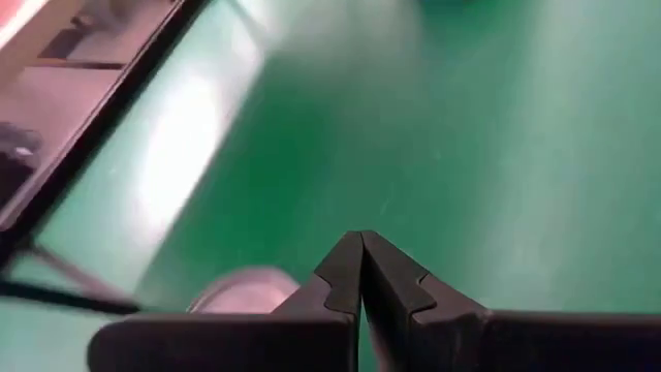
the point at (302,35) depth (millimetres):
325
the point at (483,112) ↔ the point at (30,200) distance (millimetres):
435
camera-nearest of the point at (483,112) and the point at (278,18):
point at (483,112)
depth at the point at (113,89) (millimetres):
398
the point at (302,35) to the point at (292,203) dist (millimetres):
186
